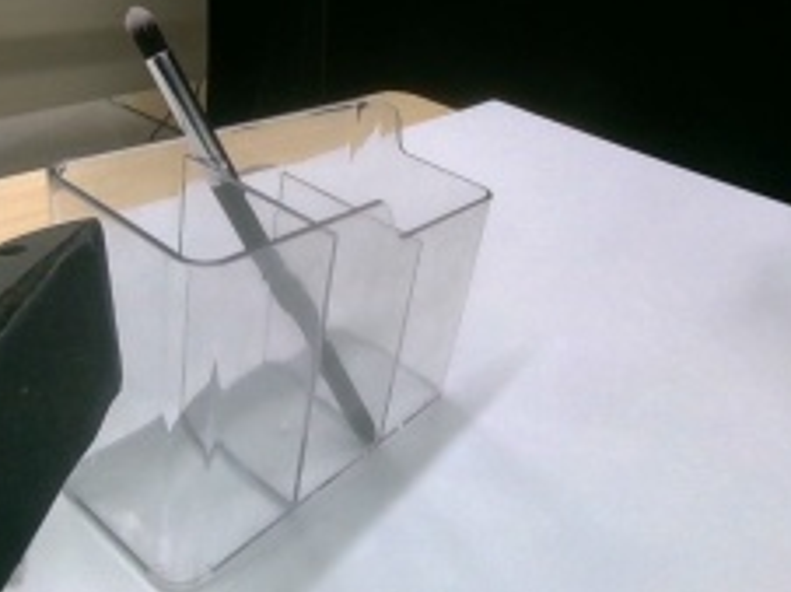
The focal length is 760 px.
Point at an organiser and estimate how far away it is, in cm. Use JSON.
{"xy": [295, 267], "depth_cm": 17.8}
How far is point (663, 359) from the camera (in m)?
0.34
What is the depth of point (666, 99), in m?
1.25
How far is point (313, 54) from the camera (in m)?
1.54
